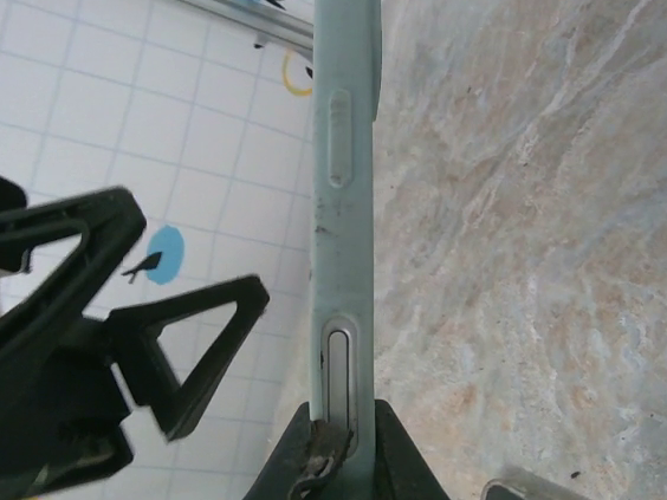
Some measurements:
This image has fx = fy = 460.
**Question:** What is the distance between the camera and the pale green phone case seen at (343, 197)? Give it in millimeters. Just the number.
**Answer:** 82

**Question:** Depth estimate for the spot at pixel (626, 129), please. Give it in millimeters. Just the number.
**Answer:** 218

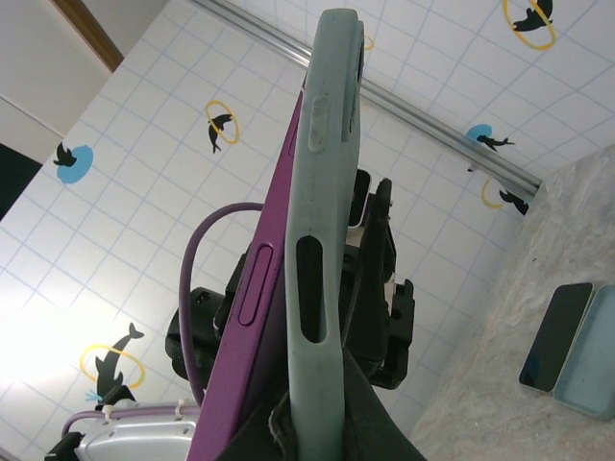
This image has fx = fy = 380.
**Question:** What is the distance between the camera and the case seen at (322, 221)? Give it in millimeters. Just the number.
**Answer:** 76

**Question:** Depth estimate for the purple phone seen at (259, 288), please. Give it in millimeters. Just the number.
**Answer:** 88

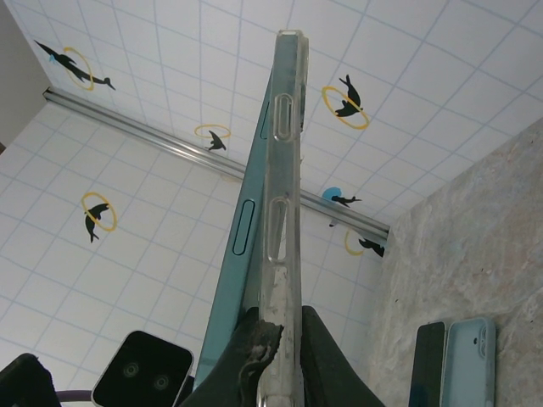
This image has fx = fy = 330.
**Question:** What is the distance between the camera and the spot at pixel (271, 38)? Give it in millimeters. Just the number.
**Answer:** 511

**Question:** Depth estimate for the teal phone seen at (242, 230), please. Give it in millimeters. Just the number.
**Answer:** 102

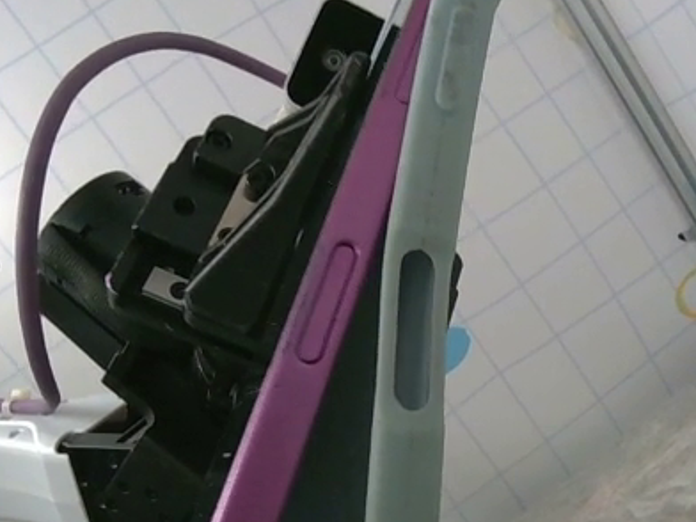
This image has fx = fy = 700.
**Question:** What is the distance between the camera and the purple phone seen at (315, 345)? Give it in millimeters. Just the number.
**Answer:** 121

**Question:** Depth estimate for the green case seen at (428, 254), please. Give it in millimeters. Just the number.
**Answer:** 94

